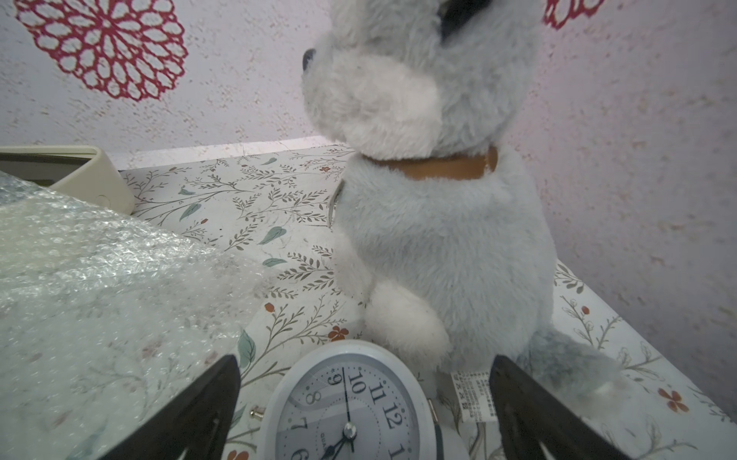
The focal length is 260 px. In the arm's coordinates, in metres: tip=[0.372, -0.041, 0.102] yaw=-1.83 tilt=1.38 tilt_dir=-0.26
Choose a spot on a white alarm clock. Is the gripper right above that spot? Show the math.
White alarm clock: pixel (347, 409)
Where the gripper would land: (368, 425)
Error right in the image ≈ -0.010 m
Error up in the image ≈ 0.004 m
Image right, in the arm's axes = (cos(yaw), sin(yaw)) = (cos(-1.83), sin(-1.83)) = (-0.256, -0.967)
Image up, in the arm's axes = (-sin(yaw), cos(yaw)) = (0.967, -0.256)
Move = error right * image right + error up * image up = -0.010 * (-0.256, -0.967) + 0.004 * (0.967, -0.256) = (0.006, 0.009) m
Goal = tip + move = (0.372, -0.041) + (0.006, 0.009) = (0.378, -0.032) m
Length of the move = sqrt(0.006^2 + 0.009^2) = 0.011 m
Lined up (within 0.02 m)? 0.011 < 0.02, so yes
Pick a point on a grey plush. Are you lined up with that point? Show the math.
Grey plush: pixel (438, 239)
Where the gripper would land: (368, 425)
Error right in the image ≈ 0.036 m
Error up in the image ≈ 0.054 m
Image right, in the arm's axes = (cos(yaw), sin(yaw)) = (cos(-1.83), sin(-1.83)) = (-0.256, -0.967)
Image up, in the arm's axes = (-sin(yaw), cos(yaw)) = (0.967, -0.256)
Move = error right * image right + error up * image up = 0.036 * (-0.256, -0.967) + 0.054 * (0.967, -0.256) = (0.043, -0.049) m
Goal = tip + move = (0.372, -0.041) + (0.043, -0.049) = (0.415, -0.090) m
Length of the move = sqrt(0.043^2 + (-0.049)^2) = 0.065 m
Lined up (within 0.02 m)? 0.065 >= 0.02, so no
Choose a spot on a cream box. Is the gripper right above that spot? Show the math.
Cream box: pixel (91, 175)
Where the gripper would land: (368, 425)
Error right in the image ≈ -0.269 m
Error up in the image ≈ 0.180 m
Image right, in the arm's axes = (cos(yaw), sin(yaw)) = (cos(-1.83), sin(-1.83)) = (-0.256, -0.967)
Image up, in the arm's axes = (-sin(yaw), cos(yaw)) = (0.967, -0.256)
Move = error right * image right + error up * image up = -0.269 * (-0.256, -0.967) + 0.180 * (0.967, -0.256) = (0.243, 0.214) m
Goal = tip + move = (0.372, -0.041) + (0.243, 0.214) = (0.615, 0.173) m
Length of the move = sqrt(0.243^2 + 0.214^2) = 0.324 m
Lined up (within 0.02 m)? 0.324 >= 0.02, so no
